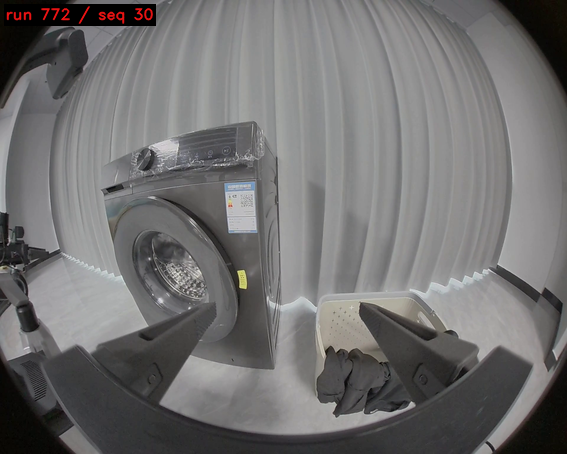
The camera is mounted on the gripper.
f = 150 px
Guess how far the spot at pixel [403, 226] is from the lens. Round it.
71 cm

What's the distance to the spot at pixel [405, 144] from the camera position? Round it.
60 cm

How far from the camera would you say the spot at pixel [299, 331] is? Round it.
70 cm

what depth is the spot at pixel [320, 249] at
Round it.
77 cm

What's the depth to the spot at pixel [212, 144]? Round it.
29 cm

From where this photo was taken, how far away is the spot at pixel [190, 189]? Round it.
32 cm

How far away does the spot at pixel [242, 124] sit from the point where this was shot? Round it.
28 cm

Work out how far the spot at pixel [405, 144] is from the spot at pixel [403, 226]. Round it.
43 cm

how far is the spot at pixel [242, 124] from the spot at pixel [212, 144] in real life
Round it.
7 cm

